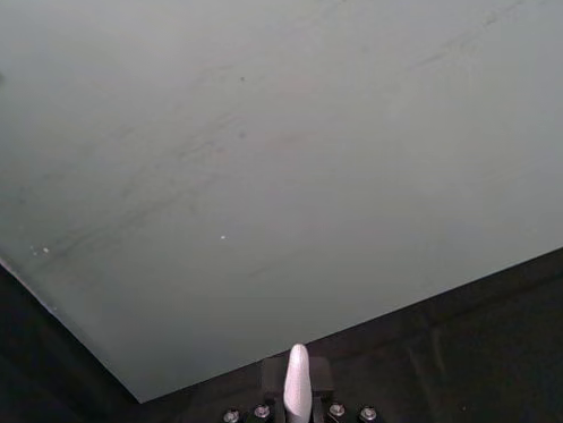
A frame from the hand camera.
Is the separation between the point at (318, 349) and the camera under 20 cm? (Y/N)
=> N
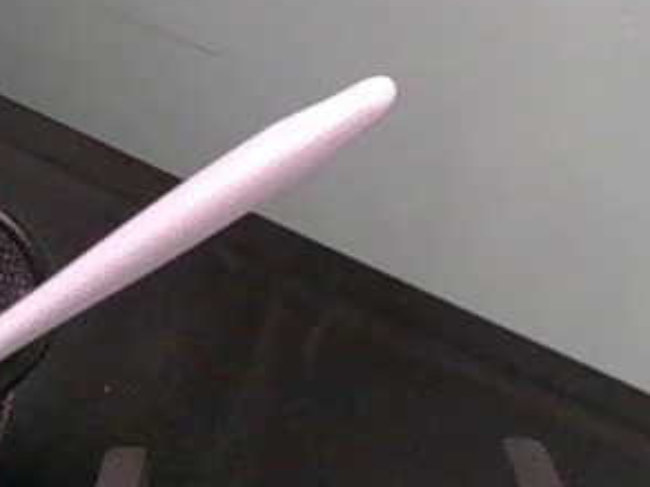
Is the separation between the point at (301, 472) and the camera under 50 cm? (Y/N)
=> Y
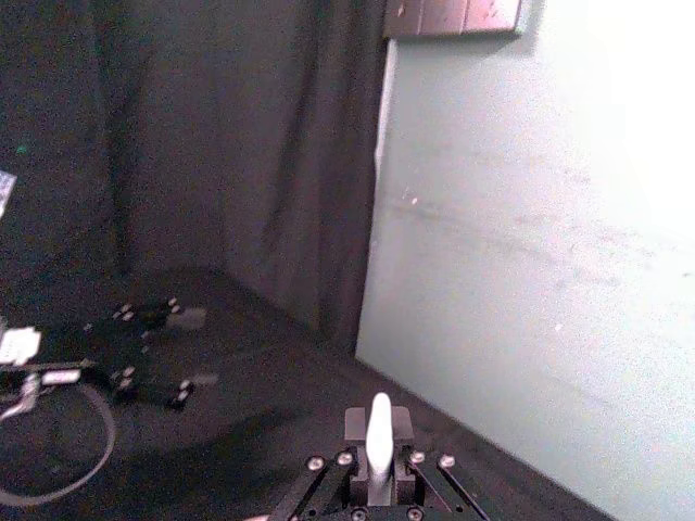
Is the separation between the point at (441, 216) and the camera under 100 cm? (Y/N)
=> Y
